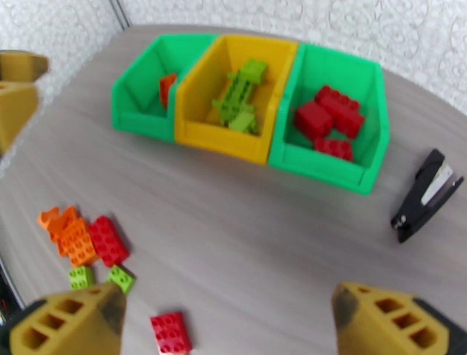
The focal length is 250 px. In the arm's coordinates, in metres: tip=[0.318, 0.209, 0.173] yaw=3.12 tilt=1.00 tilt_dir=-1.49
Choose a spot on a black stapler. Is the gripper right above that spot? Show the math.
Black stapler: at (415, 211)
Going straight down, the gripper lands at: (259, 302)
Offset right in the picture ≈ 0.190 m
Offset up in the picture ≈ 0.070 m
Picture right, in the arm's axes = (cos(yaw), sin(yaw)) = (cos(3.12), sin(3.12)) = (-1.000, 0.022)
Picture up, in the arm's axes = (-sin(yaw), cos(yaw)) = (-0.022, -1.000)
Move = offset right * picture right + offset up * picture up = 0.190 * (-1.000, 0.022) + 0.070 * (-0.022, -1.000) = (-0.192, -0.066) m
Target = tip + move = (0.318, 0.209) + (-0.192, -0.066) = (0.126, 0.143) m
Length of the move = sqrt((-0.192)^2 + (-0.066)^2) = 0.203 m
Lined up (within 0.02 m)? 0.203 >= 0.02, so no
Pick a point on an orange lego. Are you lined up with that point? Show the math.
Orange lego: at (163, 85)
Going straight down, the gripper lands at: (259, 302)
Offset right in the picture ≈ -0.136 m
Offset up in the picture ≈ 0.315 m
Picture right, in the arm's axes = (cos(yaw), sin(yaw)) = (cos(3.12), sin(3.12)) = (-1.000, 0.022)
Picture up, in the arm's axes = (-sin(yaw), cos(yaw)) = (-0.022, -1.000)
Move = offset right * picture right + offset up * picture up = -0.136 * (-1.000, 0.022) + 0.315 * (-0.022, -1.000) = (0.129, -0.318) m
Target = tip + move = (0.318, 0.209) + (0.129, -0.318) = (0.447, -0.109) m
Length of the move = sqrt(0.129^2 + (-0.318)^2) = 0.343 m
Lined up (within 0.02 m)? 0.343 >= 0.02, so no
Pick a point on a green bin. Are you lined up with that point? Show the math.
Green bin: at (318, 67)
Going straight down, the gripper lands at: (259, 302)
Offset right in the picture ≈ 0.107 m
Offset up in the picture ≈ 0.285 m
Picture right, in the arm's axes = (cos(yaw), sin(yaw)) = (cos(3.12), sin(3.12)) = (-1.000, 0.022)
Picture up, in the arm's axes = (-sin(yaw), cos(yaw)) = (-0.022, -1.000)
Move = offset right * picture right + offset up * picture up = 0.107 * (-1.000, 0.022) + 0.285 * (-0.022, -1.000) = (-0.113, -0.283) m
Target = tip + move = (0.318, 0.209) + (-0.113, -0.283) = (0.205, -0.074) m
Length of the move = sqrt((-0.113)^2 + (-0.283)^2) = 0.305 m
Lined up (within 0.02 m)? 0.305 >= 0.02, so no
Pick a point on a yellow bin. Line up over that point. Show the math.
Yellow bin: at (198, 128)
Going straight down, the gripper lands at: (259, 302)
Offset right in the picture ≈ -0.058 m
Offset up in the picture ≈ 0.189 m
Picture right, in the arm's axes = (cos(yaw), sin(yaw)) = (cos(3.12), sin(3.12)) = (-1.000, 0.022)
Picture up, in the arm's axes = (-sin(yaw), cos(yaw)) = (-0.022, -1.000)
Move = offset right * picture right + offset up * picture up = -0.058 * (-1.000, 0.022) + 0.189 * (-0.022, -1.000) = (0.054, -0.190) m
Target = tip + move = (0.318, 0.209) + (0.054, -0.190) = (0.372, 0.019) m
Length of the move = sqrt(0.054^2 + (-0.190)^2) = 0.198 m
Lined up already (within 0.02 m)? 0.198 >= 0.02, so no
